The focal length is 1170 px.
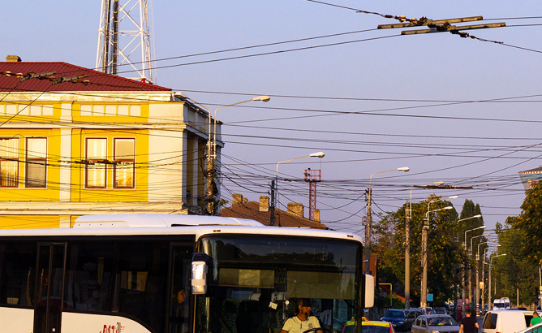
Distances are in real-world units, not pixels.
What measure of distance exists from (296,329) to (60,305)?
4058mm

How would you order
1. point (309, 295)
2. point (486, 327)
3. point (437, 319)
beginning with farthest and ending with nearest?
point (437, 319), point (486, 327), point (309, 295)

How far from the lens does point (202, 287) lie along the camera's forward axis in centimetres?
1295

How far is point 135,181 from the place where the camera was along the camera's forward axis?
172 feet

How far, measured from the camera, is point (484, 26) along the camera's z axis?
69.0ft

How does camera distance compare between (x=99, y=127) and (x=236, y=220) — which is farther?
(x=99, y=127)

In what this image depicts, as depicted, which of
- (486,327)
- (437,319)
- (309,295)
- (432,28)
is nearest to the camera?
(309,295)

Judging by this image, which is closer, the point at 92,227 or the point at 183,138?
the point at 92,227

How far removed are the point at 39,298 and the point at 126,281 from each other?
227 cm

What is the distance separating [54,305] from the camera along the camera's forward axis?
640 inches

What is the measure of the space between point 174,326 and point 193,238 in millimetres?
1063

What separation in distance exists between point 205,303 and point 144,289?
1.32 m

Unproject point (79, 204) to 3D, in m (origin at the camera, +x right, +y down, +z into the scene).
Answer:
(-8.53, 1.68, 51.83)

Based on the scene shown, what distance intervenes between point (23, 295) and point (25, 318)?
381 millimetres

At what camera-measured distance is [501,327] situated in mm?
47247

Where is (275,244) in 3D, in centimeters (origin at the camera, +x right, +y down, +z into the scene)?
(5, 92, 1386)

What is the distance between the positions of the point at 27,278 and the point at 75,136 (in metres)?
35.8

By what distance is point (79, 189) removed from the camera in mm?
52707

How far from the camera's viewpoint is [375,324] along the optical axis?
3292 cm

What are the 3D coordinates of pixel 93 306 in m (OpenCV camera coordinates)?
(-2.35, 1.86, 15.45)

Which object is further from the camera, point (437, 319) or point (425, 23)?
point (437, 319)

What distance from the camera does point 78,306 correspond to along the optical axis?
15757 millimetres

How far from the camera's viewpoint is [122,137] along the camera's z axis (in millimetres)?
52282
